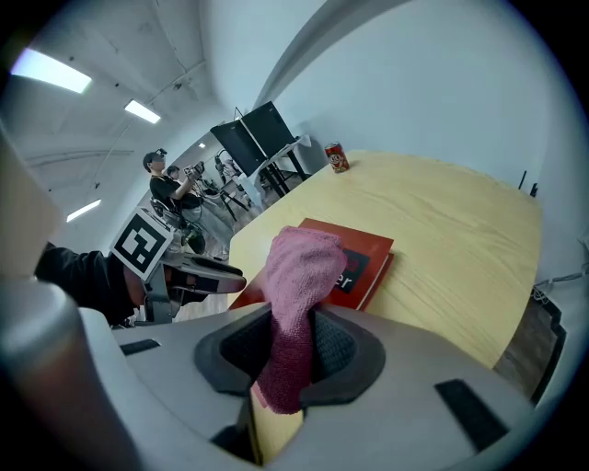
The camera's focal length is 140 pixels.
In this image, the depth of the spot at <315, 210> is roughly 350 mm.
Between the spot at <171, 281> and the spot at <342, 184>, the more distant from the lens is the spot at <342, 184>.
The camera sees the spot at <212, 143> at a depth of 3379 mm.
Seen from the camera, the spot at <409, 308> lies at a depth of 122 mm.
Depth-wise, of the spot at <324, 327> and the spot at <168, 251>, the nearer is the spot at <324, 327>.
